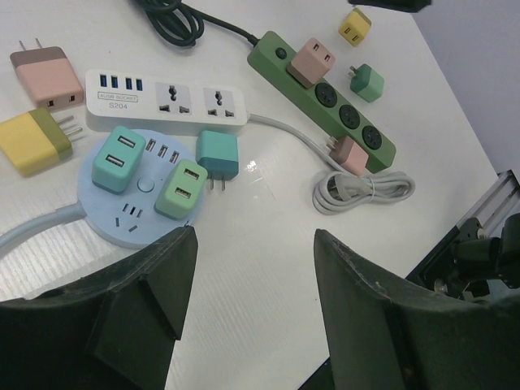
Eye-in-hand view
Give the teal plug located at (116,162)'s coordinates in the camera frame, in inches, with axes x forward, y right, z down.
(9.2, -4.3, -1.0)

